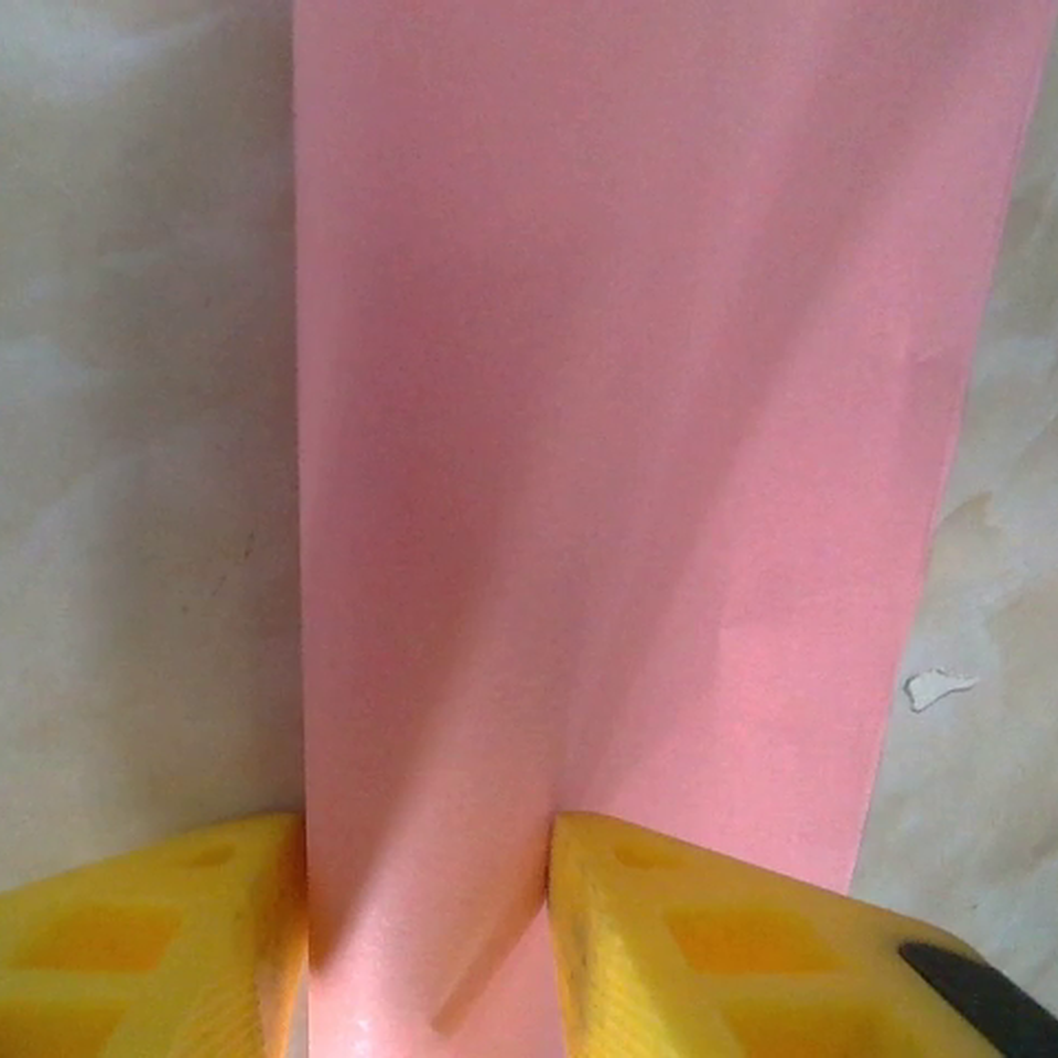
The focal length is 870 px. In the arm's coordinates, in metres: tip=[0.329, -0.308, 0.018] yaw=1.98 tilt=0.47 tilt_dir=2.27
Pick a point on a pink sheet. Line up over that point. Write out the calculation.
Pink sheet: pixel (646, 258)
Where the gripper would land: (422, 852)
Error right in the image ≈ 0.022 m
Error up in the image ≈ 0.061 m
Image right, in the arm's axes = (cos(yaw), sin(yaw)) = (cos(1.98), sin(1.98)) = (-0.398, 0.917)
Image up, in the arm's axes = (-sin(yaw), cos(yaw)) = (-0.917, -0.398)
Move = error right × image right + error up × image up = 0.022 × (-0.398, 0.917) + 0.061 × (-0.917, -0.398) = (-0.065, -0.004) m
Target = tip + move = (0.329, -0.308) + (-0.065, -0.004) = (0.264, -0.312) m
Length of the move = √((-0.065)² + (-0.004)²) = 0.065 m
Lined up to begin with (within 0.02 m)? 0.065 ≥ 0.02, so no
